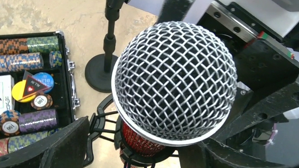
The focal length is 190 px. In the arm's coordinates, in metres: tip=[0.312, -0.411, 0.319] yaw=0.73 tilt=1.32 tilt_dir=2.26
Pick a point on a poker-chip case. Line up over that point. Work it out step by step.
Poker-chip case: pixel (67, 88)
Where the gripper would land: (131, 121)
Offset right in the image: about -0.114 m
Offset up in the image: about 0.147 m
Image right, in the arm's axes = (cos(yaw), sin(yaw)) = (cos(0.73), sin(0.73)) = (0.745, 0.667)
Image up, in the arm's axes = (-sin(yaw), cos(yaw)) = (-0.667, 0.745)
Move = offset right * image right + offset up * image up = -0.114 * (0.745, 0.667) + 0.147 * (-0.667, 0.745) = (-0.183, 0.033) m
Goal = tip + move = (0.312, -0.411) + (-0.183, 0.033) = (0.129, -0.378) m
Distance to move = sqrt((-0.183)^2 + 0.033^2) = 0.186 m
Already lined up (within 0.02 m)? 0.186 >= 0.02, so no
